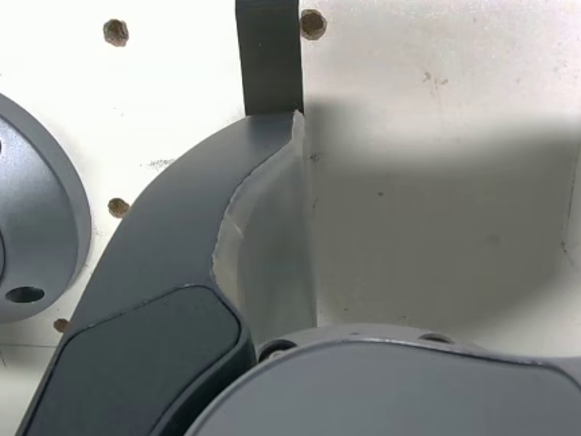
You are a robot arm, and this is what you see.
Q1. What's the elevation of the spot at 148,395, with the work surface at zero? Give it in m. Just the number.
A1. 0.124

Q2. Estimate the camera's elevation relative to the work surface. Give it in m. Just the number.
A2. 0.168

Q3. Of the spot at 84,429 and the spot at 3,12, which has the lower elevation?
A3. spot at 3,12

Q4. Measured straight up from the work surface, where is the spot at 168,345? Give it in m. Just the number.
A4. 0.117

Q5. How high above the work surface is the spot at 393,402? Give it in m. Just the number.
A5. 0.128

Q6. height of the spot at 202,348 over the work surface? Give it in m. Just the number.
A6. 0.118

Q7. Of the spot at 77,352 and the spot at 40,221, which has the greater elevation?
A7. spot at 77,352

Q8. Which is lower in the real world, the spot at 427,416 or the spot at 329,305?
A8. spot at 329,305

